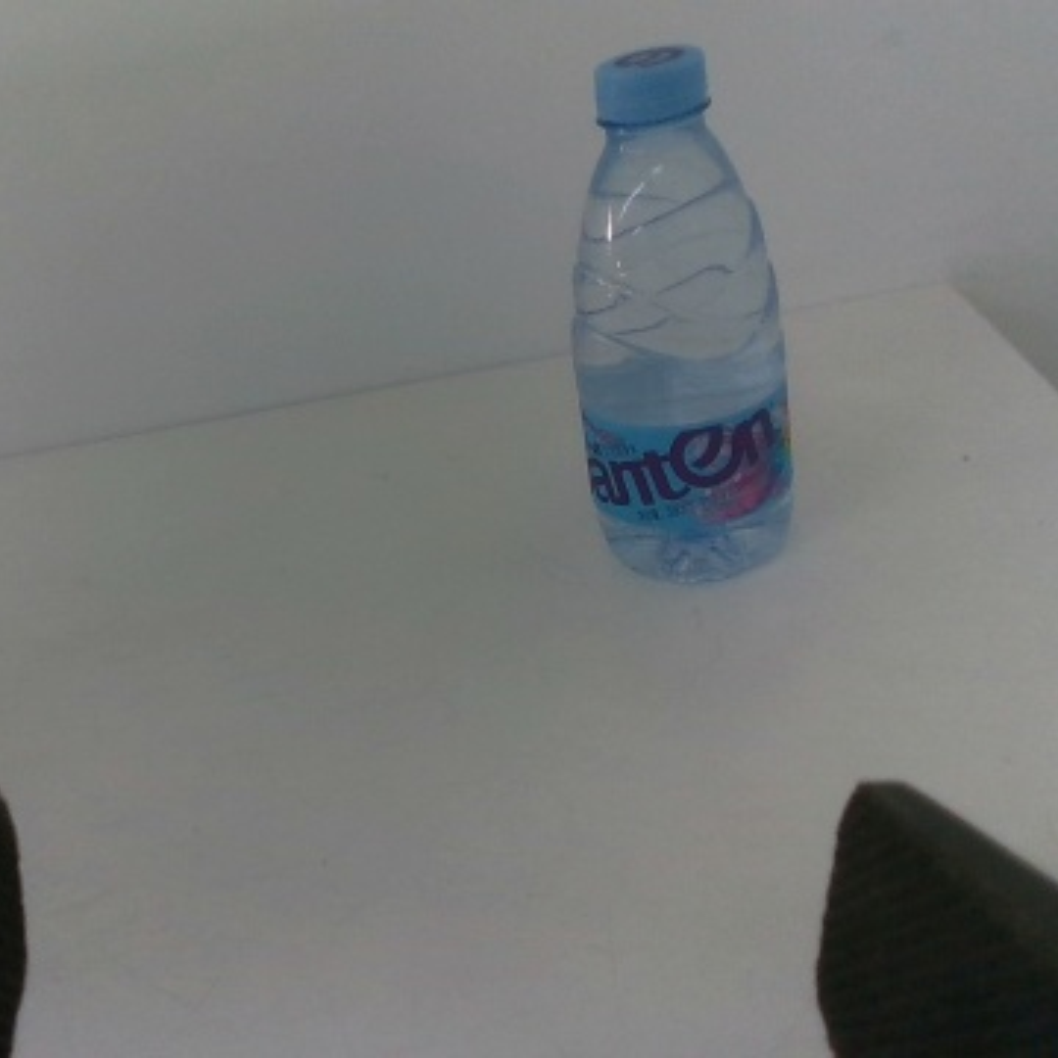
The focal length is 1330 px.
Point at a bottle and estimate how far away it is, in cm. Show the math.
Pixel: (677, 283)
Edges: (574, 322), (776, 307)
Size in pixels = sqrt((776 - 574)**2 + (322 - 307)**2) = 203 px
True size ~ 6.0 cm
Depth = focal length * true size / size in pixels = 1330 * 6.0 / 203 = 39.3 cm
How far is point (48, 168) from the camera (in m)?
0.595
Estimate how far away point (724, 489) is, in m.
0.416
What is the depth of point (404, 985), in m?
0.322
